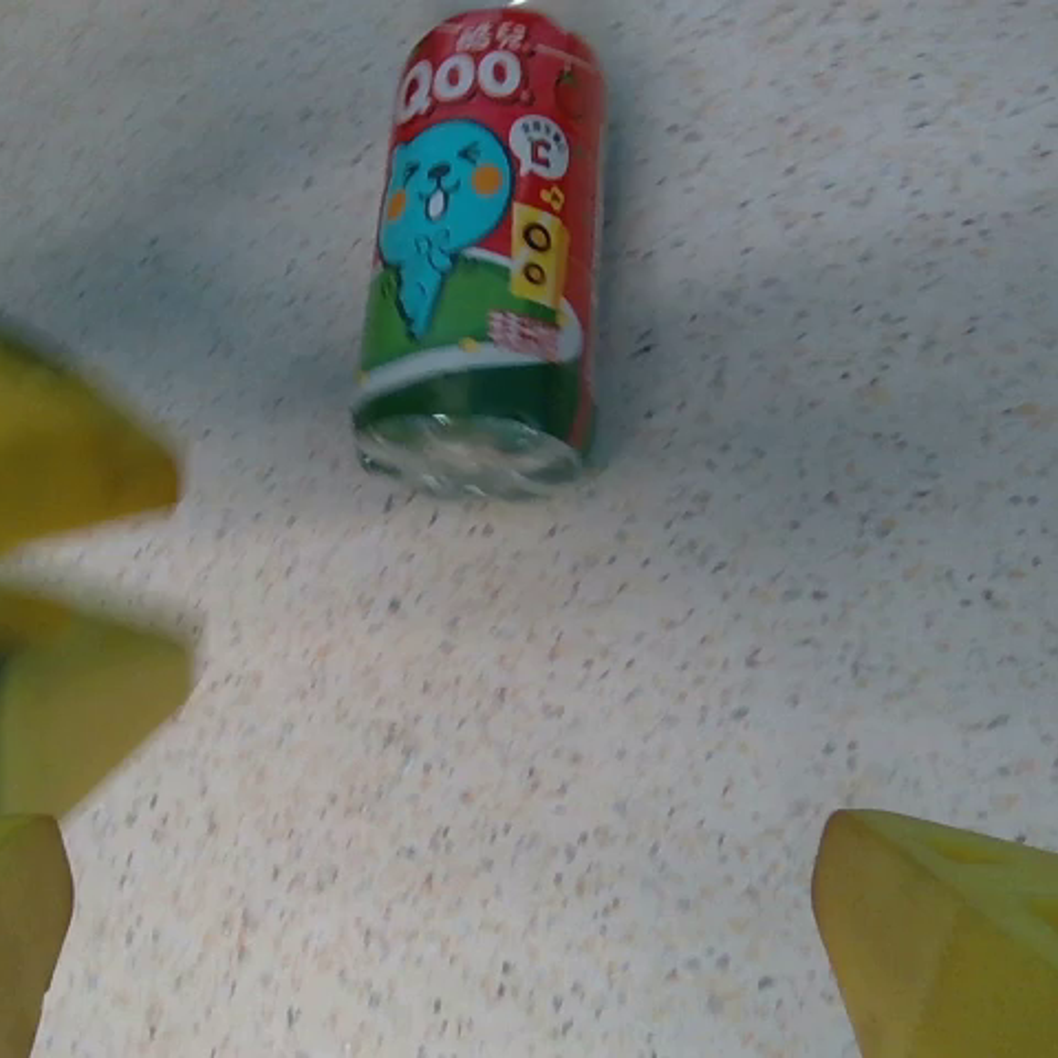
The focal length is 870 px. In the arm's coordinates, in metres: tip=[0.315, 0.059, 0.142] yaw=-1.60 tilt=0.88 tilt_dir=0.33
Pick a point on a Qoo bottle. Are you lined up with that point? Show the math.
Qoo bottle: pixel (479, 243)
Spot straight below the gripper: (657, 849)
Offset right in the picture ≈ -0.016 m
Offset up in the picture ≈ 0.134 m
Picture right, in the arm's axes = (cos(yaw), sin(yaw)) = (cos(-1.60), sin(-1.60)) = (-0.029, -1.000)
Picture up, in the arm's axes = (-sin(yaw), cos(yaw)) = (1.000, -0.029)
Move = offset right × picture right + offset up × picture up = -0.016 × (-0.029, -1.000) + 0.134 × (1.000, -0.029) = (0.134, 0.012) m
Target = tip + move = (0.315, 0.059) + (0.134, 0.012) = (0.449, 0.071) m
Length of the move = √(0.134² + 0.012²) = 0.135 m
Lined up (within 0.02 m)? 0.135 ≥ 0.02, so no
